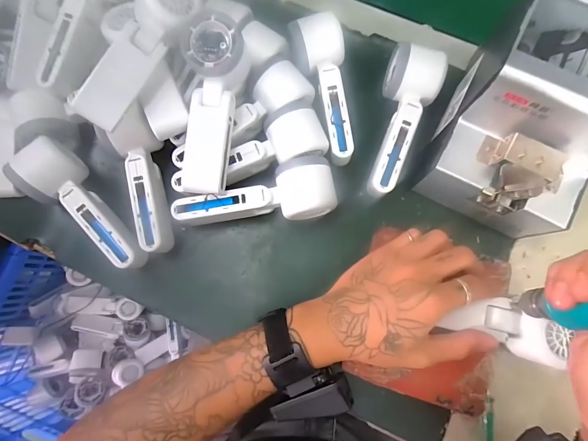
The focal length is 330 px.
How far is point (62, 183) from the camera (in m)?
0.308
